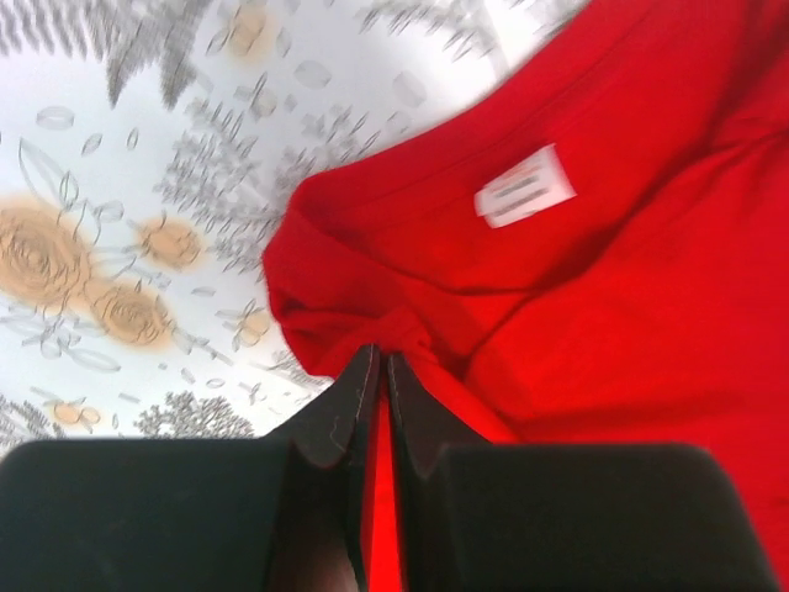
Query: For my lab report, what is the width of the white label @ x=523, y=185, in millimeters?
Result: 18 millimeters.
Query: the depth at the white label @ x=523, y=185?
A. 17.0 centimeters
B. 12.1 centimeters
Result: A. 17.0 centimeters
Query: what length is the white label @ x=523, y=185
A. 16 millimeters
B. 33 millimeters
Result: B. 33 millimeters
